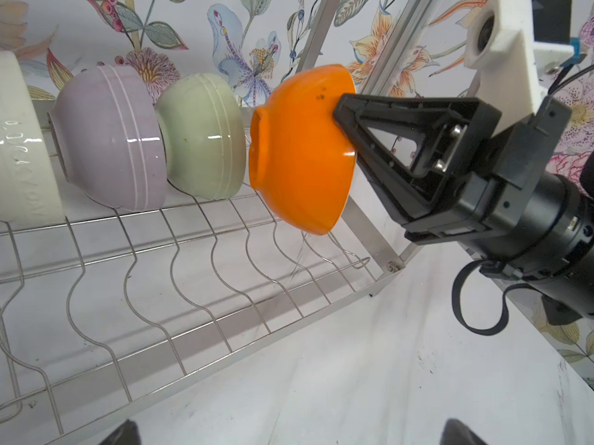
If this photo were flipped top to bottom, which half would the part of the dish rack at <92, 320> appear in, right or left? left
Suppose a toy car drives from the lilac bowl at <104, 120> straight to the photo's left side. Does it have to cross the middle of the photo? no
